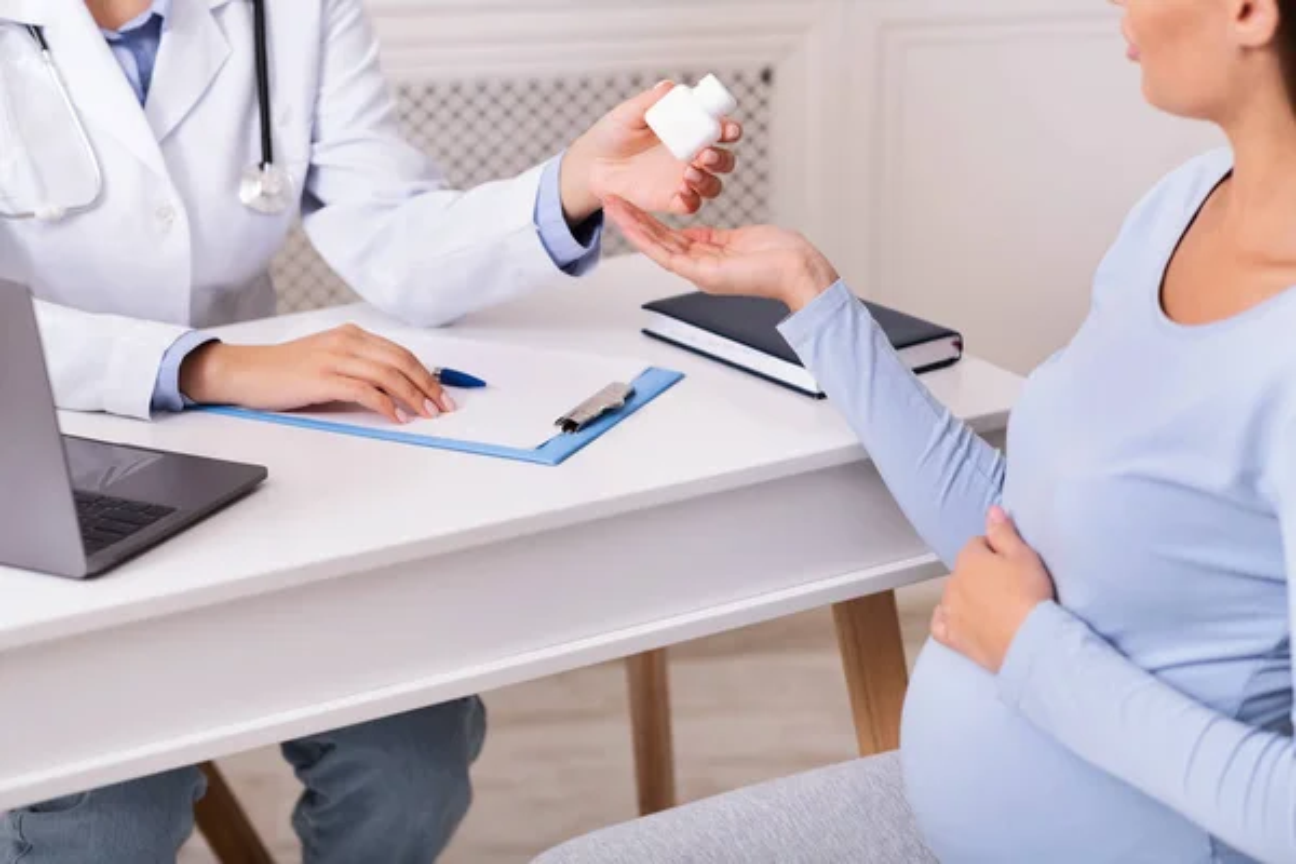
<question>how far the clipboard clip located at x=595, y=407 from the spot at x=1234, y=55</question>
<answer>That's roughly 49.4 centimeters.</answer>
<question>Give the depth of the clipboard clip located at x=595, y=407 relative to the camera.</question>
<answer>157.8 centimeters or so.</answer>
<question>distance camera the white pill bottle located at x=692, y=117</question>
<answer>It's 157.8 centimeters away.</answer>
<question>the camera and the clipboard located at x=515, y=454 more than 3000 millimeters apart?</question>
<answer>No.</answer>
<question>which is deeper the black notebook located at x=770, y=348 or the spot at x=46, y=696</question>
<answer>Looks like the black notebook located at x=770, y=348.</answer>
